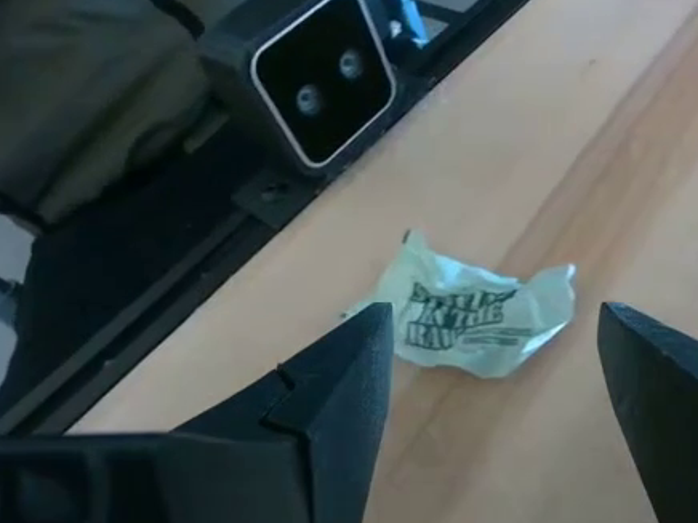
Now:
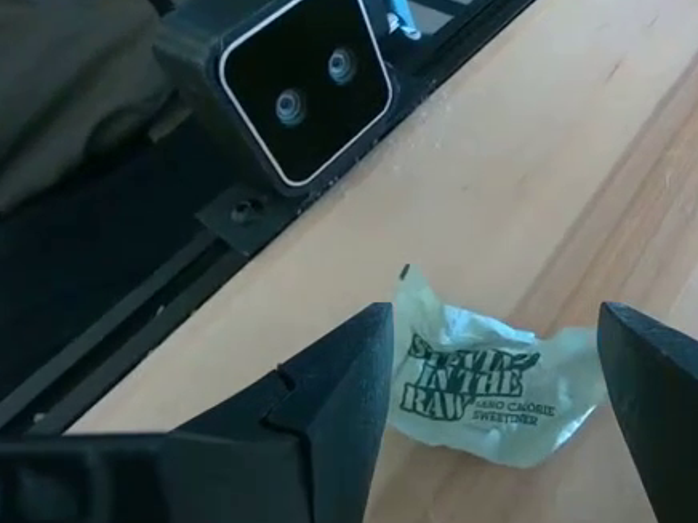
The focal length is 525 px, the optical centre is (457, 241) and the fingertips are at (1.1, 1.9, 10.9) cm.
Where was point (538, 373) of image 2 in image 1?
[516, 302]
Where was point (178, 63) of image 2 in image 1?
[217, 65]
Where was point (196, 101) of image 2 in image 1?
[232, 97]
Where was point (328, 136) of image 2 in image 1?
[342, 125]
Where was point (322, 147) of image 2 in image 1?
[337, 135]
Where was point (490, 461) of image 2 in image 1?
[478, 376]
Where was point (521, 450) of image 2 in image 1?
[503, 364]
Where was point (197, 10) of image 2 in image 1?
[231, 22]
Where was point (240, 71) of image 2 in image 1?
[268, 70]
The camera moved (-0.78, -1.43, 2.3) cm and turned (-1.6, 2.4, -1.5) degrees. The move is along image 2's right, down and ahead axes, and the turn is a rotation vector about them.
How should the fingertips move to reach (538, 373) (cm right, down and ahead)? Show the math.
Same point in image 1: (516, 302)
Lens distortion: small
Without the rotation = (516, 302) rotated by (1.6, -2.4, 1.5) degrees = (492, 288)
Shift in y = 288 − 373 = -85 px
Pixels from centre = 288 − 241 = 47 px
Depth = (focal length × move down − pixels from centre × move ahead) / shift = (525 × (-1.43) − 47 × 2.3) / (-85) = (-750.75 − 108.1) / (-85) = -858.85 / (-85) = 10.1 cm
Right of the camera = (x − centre x) × depth / focal length = (538 − 457) × 10.1 / 525 = 1.6 cm
Down from the camera = (y − centre y) × depth / focal length = (373 − 241) × 10.1 / 525 = 2.5 cm
Offset = (right, down, depth) − fingertips = (1.6, 2.5, 10.1) − (1.1, 1.9, 10.9) = (0.5, 0.6, -0.8) cm
Between the fingers? yes
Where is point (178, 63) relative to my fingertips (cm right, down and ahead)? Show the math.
Same point in image 1: (217, 65)
Lens distortion: small
Without the rotation = (217, 65) rotated by (1.6, -2.4, 1.5) degrees = (192, 38)
Shift in y = 38 − 63 = -25 px
Pixels from centre = 38 − 241 = -203 px
Depth = (focal length × move down − pixels from centre × move ahead) / shift = (525 × (-1.43) − (-203) × 2.3) / (-25) = (-750.75 − (-466.9)) / (-25) = -283.85 / (-25) = 11.4 cm
Right of the camera = (x − centre x) × depth / focal length = (178 − 457) × 11.4 / 525 = -6.1 cm
Down from the camera = (y − centre y) × depth / focal length = (63 − 241) × 11.4 / 525 = -3.9 cm
Offset = (right, down, depth) − fingertips = (-6.1, -3.9, 11.4) − (1.1, 1.9, 10.9) = (-7.2, -5.8, 0.5) cm
Between the fingers? no
